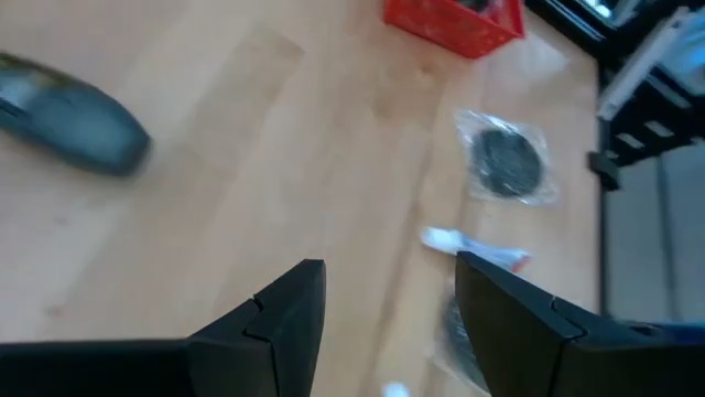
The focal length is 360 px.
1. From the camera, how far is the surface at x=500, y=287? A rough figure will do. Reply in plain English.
8 cm or so.
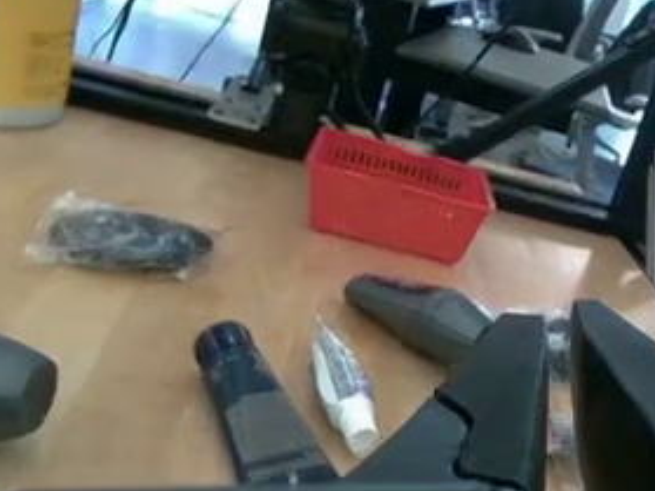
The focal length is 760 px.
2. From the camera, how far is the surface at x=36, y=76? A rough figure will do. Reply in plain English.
66 cm or so.
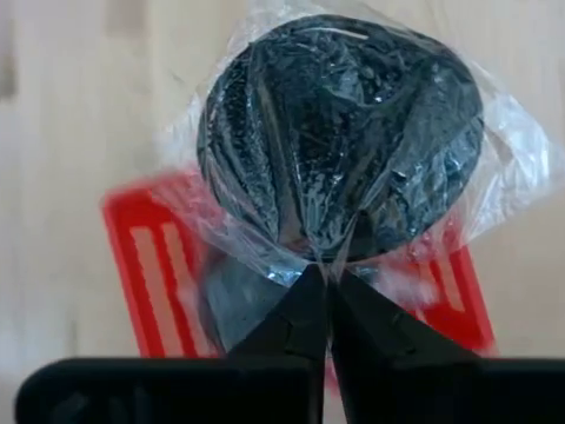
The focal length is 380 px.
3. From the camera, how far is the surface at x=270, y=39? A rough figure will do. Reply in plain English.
13 cm or so.
